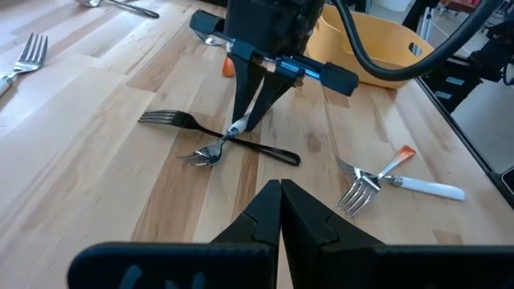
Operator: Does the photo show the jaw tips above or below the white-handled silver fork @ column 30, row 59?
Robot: Below.
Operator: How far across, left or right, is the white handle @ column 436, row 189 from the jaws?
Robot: Right by 19.4 cm.
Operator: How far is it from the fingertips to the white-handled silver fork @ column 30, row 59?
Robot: 35.3 cm.
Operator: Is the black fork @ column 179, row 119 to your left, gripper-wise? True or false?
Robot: True.
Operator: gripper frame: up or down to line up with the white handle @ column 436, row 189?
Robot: Down.
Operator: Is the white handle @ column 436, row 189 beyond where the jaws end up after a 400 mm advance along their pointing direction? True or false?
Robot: False.
